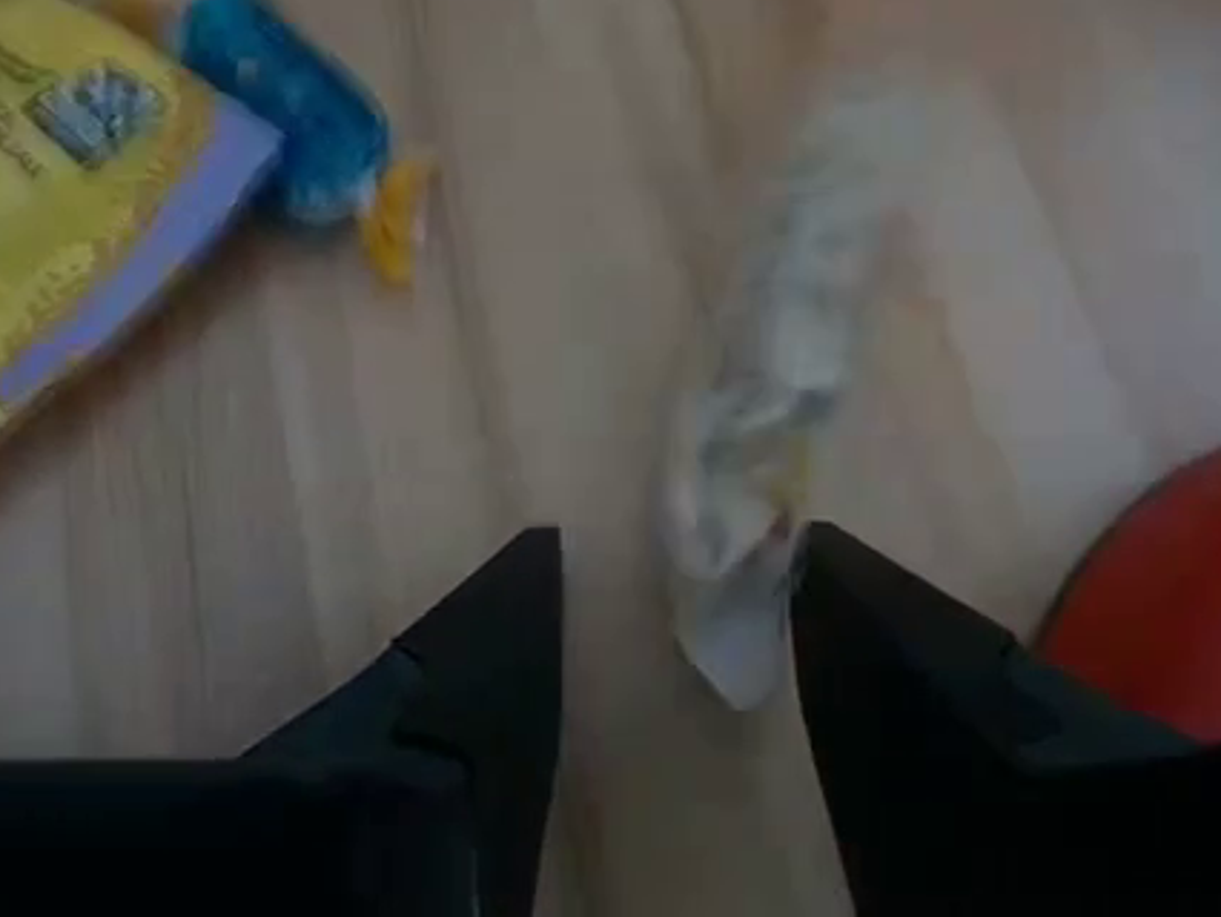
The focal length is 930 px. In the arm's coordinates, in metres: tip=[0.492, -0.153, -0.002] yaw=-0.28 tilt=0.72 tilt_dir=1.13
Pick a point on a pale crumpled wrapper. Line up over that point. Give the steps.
Pale crumpled wrapper: at (769, 402)
Going straight down, the gripper lands at: (650, 569)
Error right in the picture: about 0.015 m
Error up in the picture: about 0.021 m
Picture right, in the arm's axes = (cos(yaw), sin(yaw)) = (cos(-0.28), sin(-0.28)) = (0.961, -0.276)
Picture up, in the arm's axes = (-sin(yaw), cos(yaw)) = (0.276, 0.961)
Move = error right * picture right + error up * picture up = 0.015 * (0.961, -0.276) + 0.021 * (0.276, 0.961) = (0.020, 0.016) m
Target = tip + move = (0.492, -0.153) + (0.020, 0.016) = (0.512, -0.137) m
Length of the move = sqrt(0.020^2 + 0.016^2) = 0.026 m
Lined up before the move (within 0.02 m)? 0.026 >= 0.02, so no
